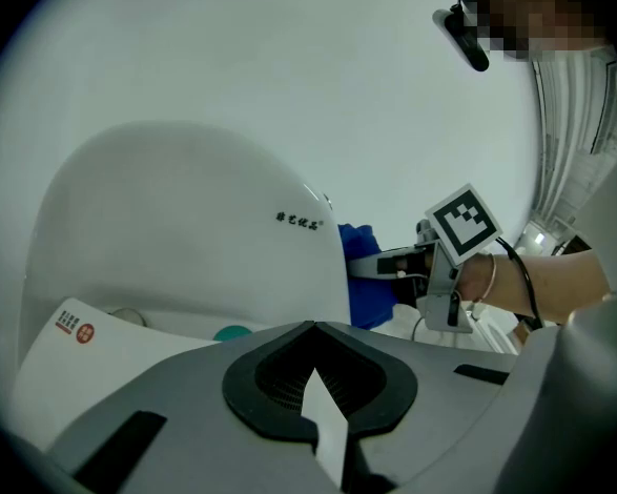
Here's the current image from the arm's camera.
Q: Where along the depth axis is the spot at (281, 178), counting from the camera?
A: approx. 15.0 centimeters
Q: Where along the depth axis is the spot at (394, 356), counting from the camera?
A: approx. 6.2 centimeters
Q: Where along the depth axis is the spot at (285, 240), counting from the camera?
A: approx. 16.6 centimeters
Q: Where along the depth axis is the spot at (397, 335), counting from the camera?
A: approx. 82.8 centimeters
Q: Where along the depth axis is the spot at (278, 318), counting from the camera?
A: approx. 18.2 centimeters
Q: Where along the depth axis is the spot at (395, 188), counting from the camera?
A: approx. 56.1 centimeters
